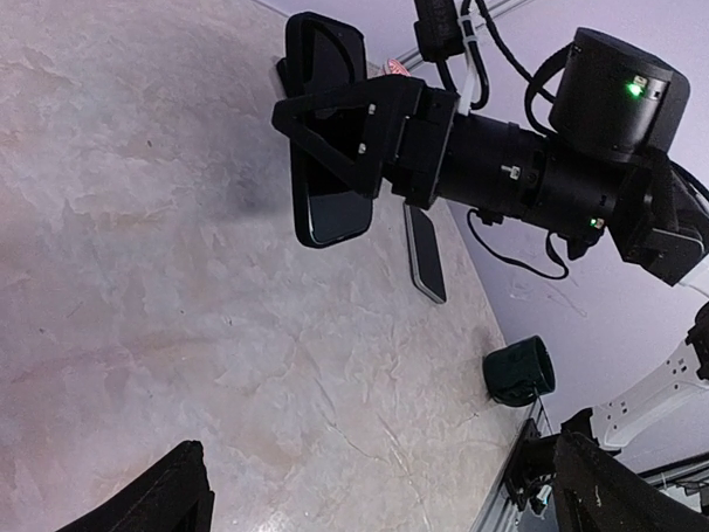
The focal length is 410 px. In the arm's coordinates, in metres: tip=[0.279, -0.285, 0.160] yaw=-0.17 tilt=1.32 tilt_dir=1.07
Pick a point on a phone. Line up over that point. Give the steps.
Phone: pixel (427, 277)
Going straight down, the gripper lands at: (142, 484)
Offset right in the image ≈ 0.282 m
Offset up in the image ≈ 0.300 m
Image right, in the arm's axes = (cos(yaw), sin(yaw)) = (cos(-0.17), sin(-0.17)) = (0.986, -0.169)
Image up, in the arm's axes = (-sin(yaw), cos(yaw)) = (0.169, 0.986)
Move = offset right × image right + offset up × image up = 0.282 × (0.986, -0.169) + 0.300 × (0.169, 0.986) = (0.329, 0.248) m
Goal = tip + move = (0.279, -0.285) + (0.329, 0.248) = (0.608, -0.037) m
Distance to move = √(0.329² + 0.248²) = 0.412 m
Lined up before the move (within 0.02 m)? 0.412 ≥ 0.02, so no
